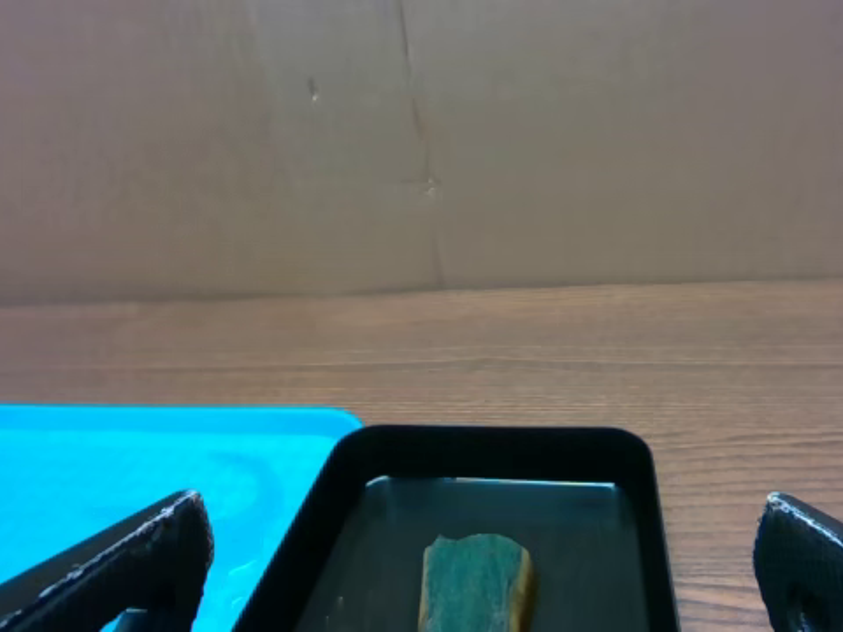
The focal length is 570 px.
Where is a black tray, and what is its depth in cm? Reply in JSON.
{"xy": [401, 492], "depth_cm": 35.8}
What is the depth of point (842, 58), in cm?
50.1
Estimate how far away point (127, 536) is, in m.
0.075
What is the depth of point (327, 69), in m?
0.563
